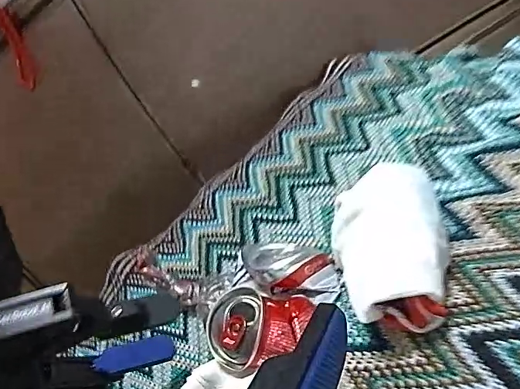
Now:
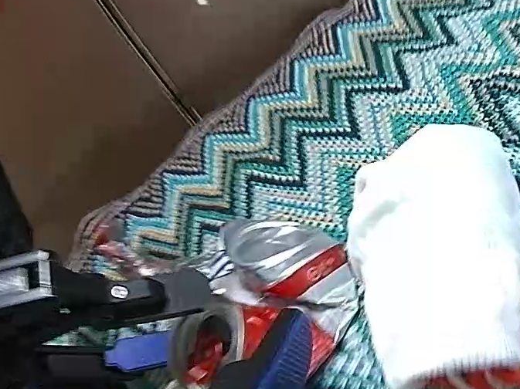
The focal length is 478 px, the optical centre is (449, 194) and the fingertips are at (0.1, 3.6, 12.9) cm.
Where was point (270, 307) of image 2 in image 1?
[280, 298]
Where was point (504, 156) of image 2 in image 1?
[430, 183]
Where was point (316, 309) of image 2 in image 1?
[311, 294]
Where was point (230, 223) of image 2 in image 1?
[244, 248]
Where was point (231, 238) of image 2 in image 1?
[247, 255]
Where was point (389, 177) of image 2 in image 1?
[354, 197]
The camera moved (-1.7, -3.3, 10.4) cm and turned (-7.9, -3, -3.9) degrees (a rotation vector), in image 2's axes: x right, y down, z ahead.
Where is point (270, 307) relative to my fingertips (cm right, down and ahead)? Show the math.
In image 1: (280, 298)
Lens distortion: large, but it has little effect on this depth
With the camera's turn undone = (280, 298) rotated by (7.9, 3, 3.9) degrees = (306, 219)
Disparity in y = 219 - 307 = -88 px
Pixels from centre = 219 - 194 = 25 px
Depth = (focal length * move down - pixels from centre * move ahead) / disparity = (478 * (-3.3) - 25 * 10.4) / (-88) = (-1577.4 - 260) / (-88) = -1837.4 / (-88) = 20.9 cm
Right of the camera ~ -8.4 cm
Down from the camera ~ 5.3 cm
From the fingertips = (right, down, depth) - fingertips = (-8.4, 5.3, 20.9) - (0.1, 3.6, 12.9) = (-8.5, 1.7, 8.0) cm
Between the fingers? no
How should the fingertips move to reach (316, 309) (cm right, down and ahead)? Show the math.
In image 1: (311, 294)
Lens distortion: small
With the camera's turn undone = (311, 294) rotated by (7.9, 3, 3.9) degrees = (336, 217)
Disparity in y = 217 - 309 = -92 px
Pixels from centre = 217 - 194 = 23 px
Depth = (focal length * move down - pixels from centre * move ahead) / disparity = (478 * (-3.3) - 23 * 10.4) / (-92) = (-1577.4 - 239.2) / (-92) = -1816.6 / (-92) = 19.7 cm
Right of the camera ~ -5.8 cm
Down from the camera ~ 5.0 cm
From the fingertips = (right, down, depth) - fingertips = (-5.8, 5.0, 19.7) - (0.1, 3.6, 12.9) = (-5.9, 1.4, 6.8) cm
Between the fingers? no
